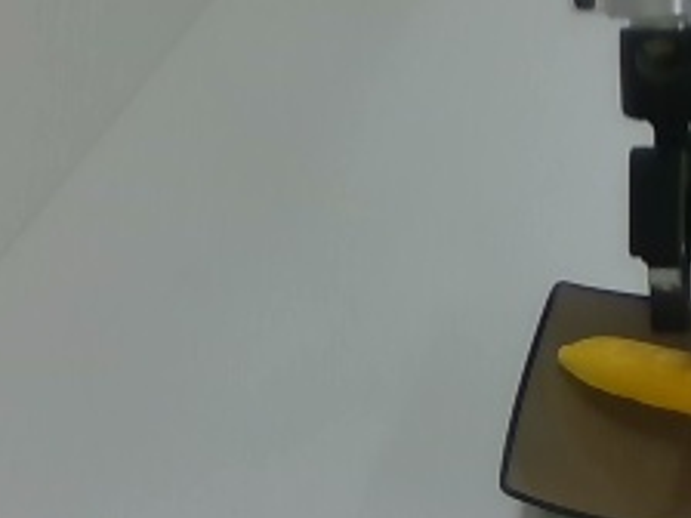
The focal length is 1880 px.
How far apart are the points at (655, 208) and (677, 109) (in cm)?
5.8
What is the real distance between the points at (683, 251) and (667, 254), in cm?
1.9
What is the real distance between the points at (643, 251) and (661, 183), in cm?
3.7
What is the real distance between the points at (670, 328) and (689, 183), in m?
0.078
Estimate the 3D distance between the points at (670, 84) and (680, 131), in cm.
2.5
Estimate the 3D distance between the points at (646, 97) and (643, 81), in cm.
0.8
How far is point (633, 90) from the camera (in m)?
1.016
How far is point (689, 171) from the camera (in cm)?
100.3
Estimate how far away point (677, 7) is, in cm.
98.2
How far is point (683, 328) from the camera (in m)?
1.012
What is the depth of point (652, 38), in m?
0.999
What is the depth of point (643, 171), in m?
0.983
